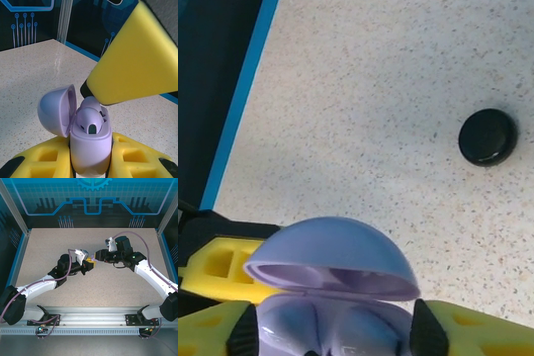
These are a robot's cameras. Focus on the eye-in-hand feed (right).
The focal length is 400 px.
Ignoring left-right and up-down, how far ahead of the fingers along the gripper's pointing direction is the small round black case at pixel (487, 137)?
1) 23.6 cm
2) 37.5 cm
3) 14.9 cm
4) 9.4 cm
1)
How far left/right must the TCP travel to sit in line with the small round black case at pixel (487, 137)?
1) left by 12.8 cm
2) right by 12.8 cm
2)
